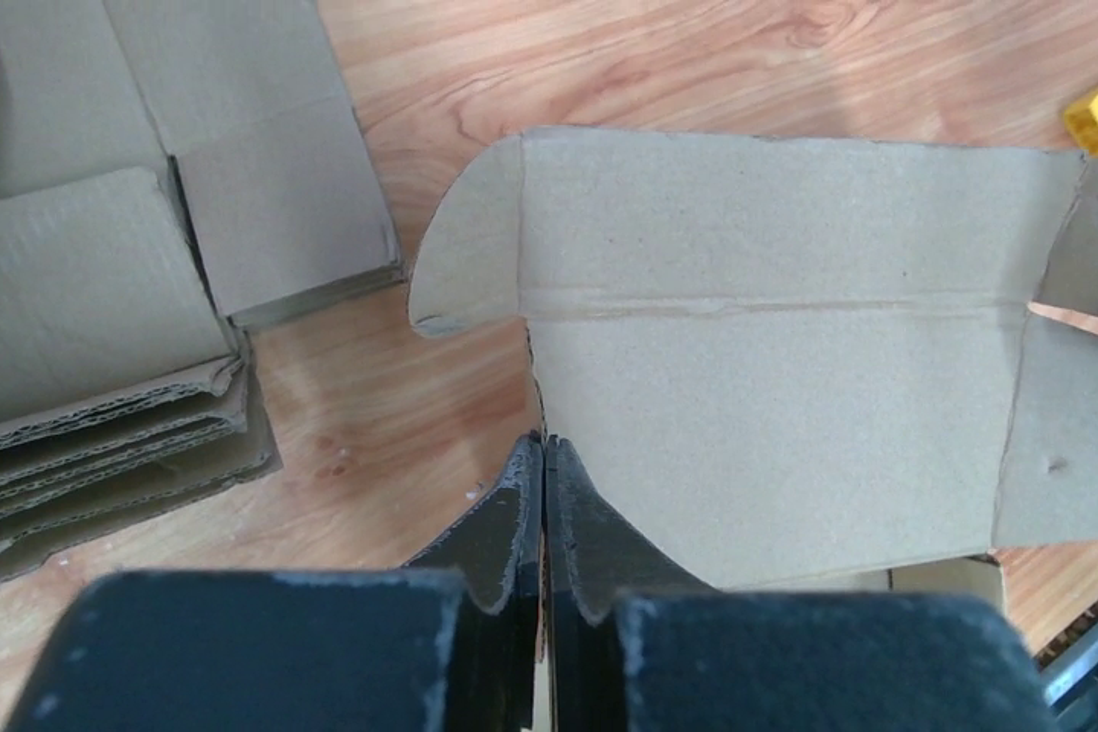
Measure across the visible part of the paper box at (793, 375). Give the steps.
Actual size ≈ 13.3 cm
Opposite edges: (785, 579), (803, 139)
Size in pixels = √((803 - 785)² + (579 - 139)²) = 440 px
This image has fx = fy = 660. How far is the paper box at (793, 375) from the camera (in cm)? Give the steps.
Distance = focal length · actual size / size in pixels = 660 · 13.3 / 440 = 19.9 cm
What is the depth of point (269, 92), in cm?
20.5
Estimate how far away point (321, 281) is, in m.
0.194
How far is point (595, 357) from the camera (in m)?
0.183
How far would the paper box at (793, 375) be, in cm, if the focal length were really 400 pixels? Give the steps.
Distance = focal length · actual size / size in pixels = 400 · 13.3 / 440 = 12.1 cm
